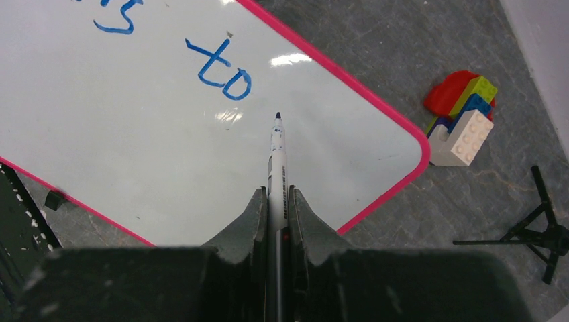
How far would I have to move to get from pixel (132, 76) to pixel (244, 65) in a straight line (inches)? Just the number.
3.5

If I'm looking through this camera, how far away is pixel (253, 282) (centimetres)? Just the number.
6.7

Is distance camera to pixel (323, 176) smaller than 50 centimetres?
Yep.

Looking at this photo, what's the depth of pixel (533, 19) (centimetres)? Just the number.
44.4

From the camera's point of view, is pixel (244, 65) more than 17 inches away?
Nope.

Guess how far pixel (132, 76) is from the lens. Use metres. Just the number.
0.216

